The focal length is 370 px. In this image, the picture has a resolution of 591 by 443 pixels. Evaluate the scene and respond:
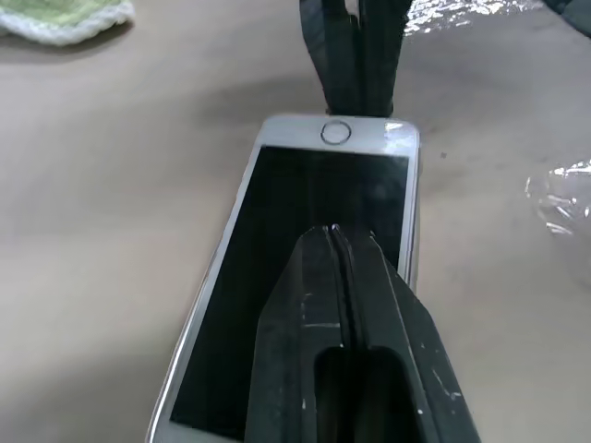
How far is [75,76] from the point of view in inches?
7.27

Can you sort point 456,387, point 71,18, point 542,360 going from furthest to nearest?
point 71,18 > point 542,360 > point 456,387

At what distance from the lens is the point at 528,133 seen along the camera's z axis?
5.08 inches

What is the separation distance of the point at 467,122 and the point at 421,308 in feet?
0.322

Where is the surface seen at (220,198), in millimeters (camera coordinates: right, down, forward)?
(-27, -8, 130)

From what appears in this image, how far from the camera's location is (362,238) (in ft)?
0.285

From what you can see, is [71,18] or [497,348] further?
[71,18]

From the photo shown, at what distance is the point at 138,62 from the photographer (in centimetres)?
18.5

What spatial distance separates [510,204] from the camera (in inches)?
4.49

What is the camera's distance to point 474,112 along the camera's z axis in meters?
0.138

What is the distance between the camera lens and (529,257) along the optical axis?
10.3cm

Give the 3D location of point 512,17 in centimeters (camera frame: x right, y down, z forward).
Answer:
(10.0, -9.5, 16.7)

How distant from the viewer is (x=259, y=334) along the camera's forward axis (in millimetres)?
61

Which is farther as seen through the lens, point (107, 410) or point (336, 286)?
point (107, 410)

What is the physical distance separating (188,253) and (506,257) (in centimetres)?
9.6

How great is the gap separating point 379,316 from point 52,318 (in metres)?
0.102

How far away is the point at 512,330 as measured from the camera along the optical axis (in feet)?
0.300

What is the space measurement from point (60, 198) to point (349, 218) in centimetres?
10.9

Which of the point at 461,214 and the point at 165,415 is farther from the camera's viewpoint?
the point at 461,214

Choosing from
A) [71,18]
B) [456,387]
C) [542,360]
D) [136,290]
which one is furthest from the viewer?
[71,18]

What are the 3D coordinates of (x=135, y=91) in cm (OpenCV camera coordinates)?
(-7.5, -6.2, 17.1)

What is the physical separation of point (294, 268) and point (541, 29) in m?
0.169

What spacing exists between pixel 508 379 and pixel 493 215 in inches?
1.94
